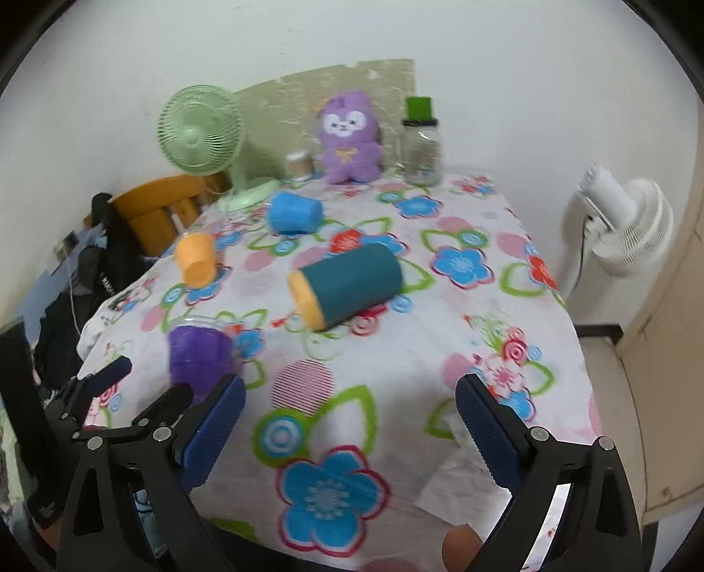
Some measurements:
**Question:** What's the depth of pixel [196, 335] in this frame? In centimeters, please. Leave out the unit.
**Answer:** 20.2

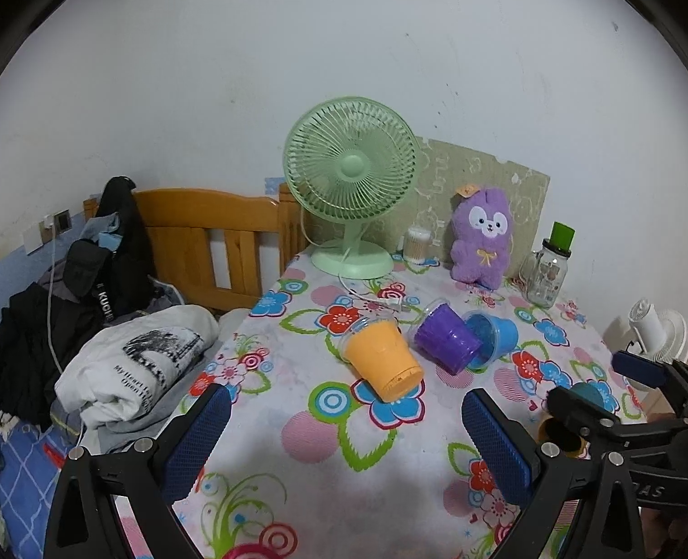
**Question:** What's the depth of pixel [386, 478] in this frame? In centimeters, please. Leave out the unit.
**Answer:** 19.9

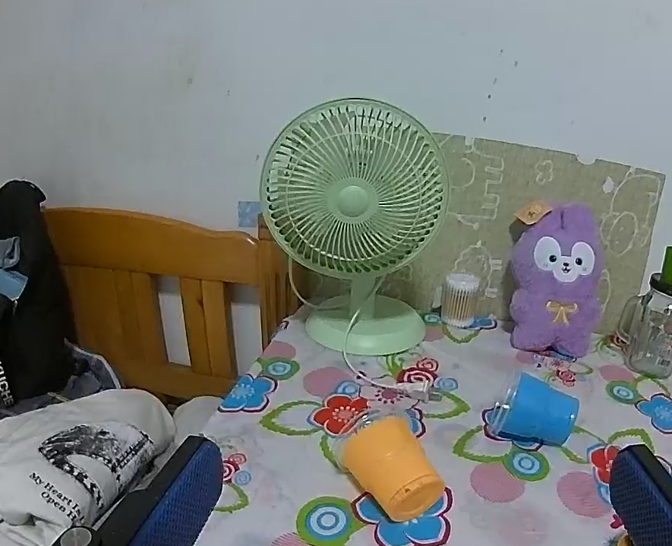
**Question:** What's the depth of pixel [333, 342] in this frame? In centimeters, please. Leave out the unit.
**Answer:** 63.3

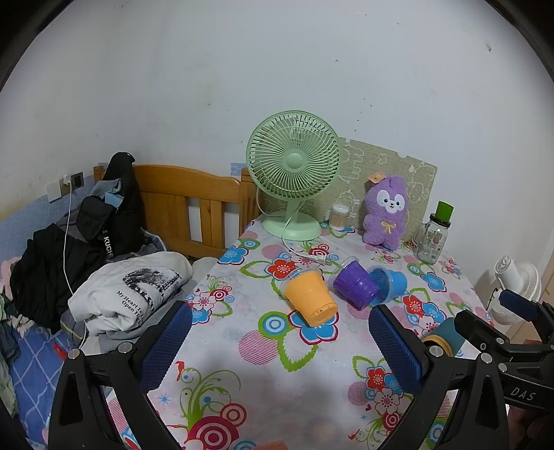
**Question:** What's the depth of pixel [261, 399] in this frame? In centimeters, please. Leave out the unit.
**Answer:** 20.4

